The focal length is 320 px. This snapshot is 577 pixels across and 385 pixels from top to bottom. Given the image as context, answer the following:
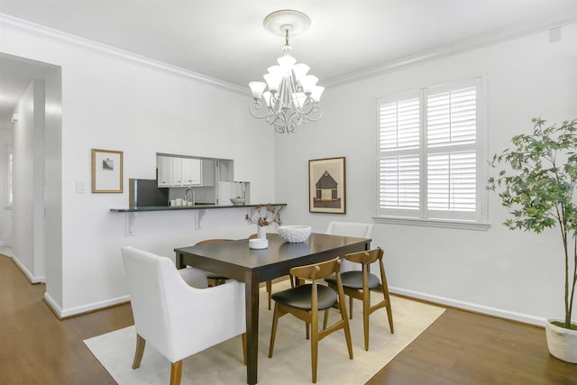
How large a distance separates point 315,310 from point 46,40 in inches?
134

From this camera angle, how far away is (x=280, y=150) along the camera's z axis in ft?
16.8

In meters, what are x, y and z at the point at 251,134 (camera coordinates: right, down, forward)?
(-0.56, -0.88, 4.87)

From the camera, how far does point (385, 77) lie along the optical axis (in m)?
3.89

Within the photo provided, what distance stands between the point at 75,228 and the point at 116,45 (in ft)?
6.23

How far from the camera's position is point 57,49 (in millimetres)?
3049

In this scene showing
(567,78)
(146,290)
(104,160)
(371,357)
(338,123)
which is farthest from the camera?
(338,123)

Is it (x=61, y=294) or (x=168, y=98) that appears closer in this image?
(x=61, y=294)

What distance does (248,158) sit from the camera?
4812mm

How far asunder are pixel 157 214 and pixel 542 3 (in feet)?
13.6

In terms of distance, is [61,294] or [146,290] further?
[61,294]

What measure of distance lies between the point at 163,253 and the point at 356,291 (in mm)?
2368

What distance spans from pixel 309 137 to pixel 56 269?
3432mm

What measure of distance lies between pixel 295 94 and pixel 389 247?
2.19m

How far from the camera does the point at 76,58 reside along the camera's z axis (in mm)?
3162

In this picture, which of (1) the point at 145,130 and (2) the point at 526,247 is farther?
(1) the point at 145,130

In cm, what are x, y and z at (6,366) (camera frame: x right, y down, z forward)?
(-199, 123, 225)

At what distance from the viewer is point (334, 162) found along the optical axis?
4.36m

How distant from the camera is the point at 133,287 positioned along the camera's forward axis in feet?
6.57

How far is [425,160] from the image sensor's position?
11.7ft

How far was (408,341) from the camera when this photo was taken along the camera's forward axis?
262 cm

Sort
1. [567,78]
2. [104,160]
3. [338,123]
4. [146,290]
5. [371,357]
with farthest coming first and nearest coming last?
[338,123], [104,160], [567,78], [371,357], [146,290]

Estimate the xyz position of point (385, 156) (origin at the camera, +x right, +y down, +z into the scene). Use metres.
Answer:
(1.18, -0.44, 3.89)
